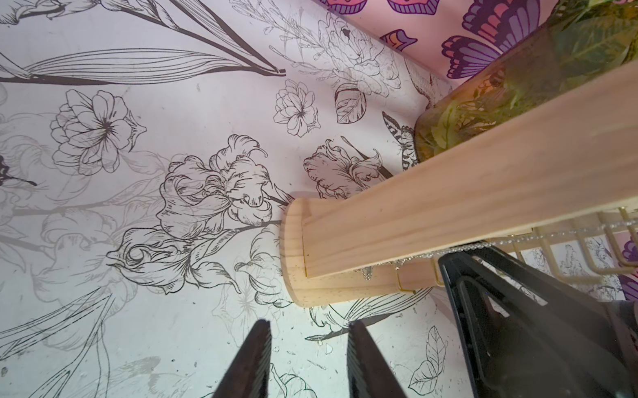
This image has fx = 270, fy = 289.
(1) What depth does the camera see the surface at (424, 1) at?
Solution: ~36.0 cm
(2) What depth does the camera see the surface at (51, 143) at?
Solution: ~18.0 cm
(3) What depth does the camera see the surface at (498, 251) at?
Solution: ~17.3 cm
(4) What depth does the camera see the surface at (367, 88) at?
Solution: ~35.4 cm
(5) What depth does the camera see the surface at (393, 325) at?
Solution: ~28.3 cm
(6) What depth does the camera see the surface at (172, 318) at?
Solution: ~19.3 cm
